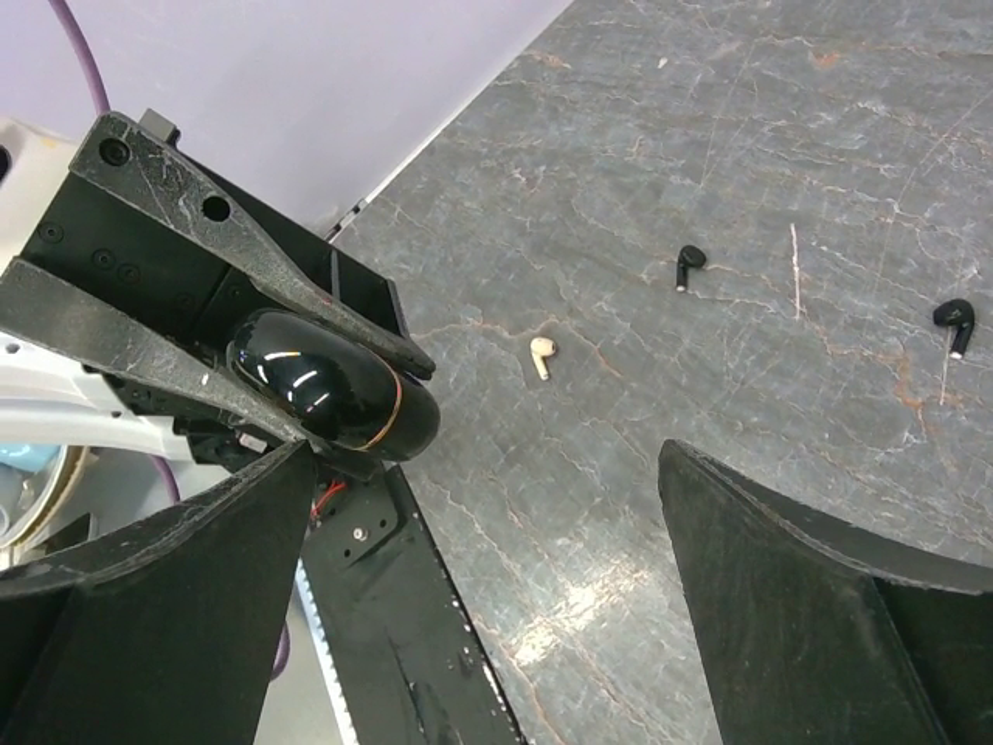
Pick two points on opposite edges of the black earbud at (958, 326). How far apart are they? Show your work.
Physical span ≈ 2.6 cm
Edges: (947, 301), (967, 344)
Apparent span = sqrt((967 - 947)^2 + (344 - 301)^2) = 47 px
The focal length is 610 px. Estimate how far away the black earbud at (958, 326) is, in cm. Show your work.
Depth = focal length * physical span / apparent span = 610 * 2.6 / 47 = 33.7 cm
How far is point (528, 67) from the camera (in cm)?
58.7
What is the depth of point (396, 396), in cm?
13.7
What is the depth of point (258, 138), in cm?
62.2
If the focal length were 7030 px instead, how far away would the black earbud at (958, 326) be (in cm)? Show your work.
Depth = focal length * physical span / apparent span = 7030 * 2.6 / 47 = 388.9 cm
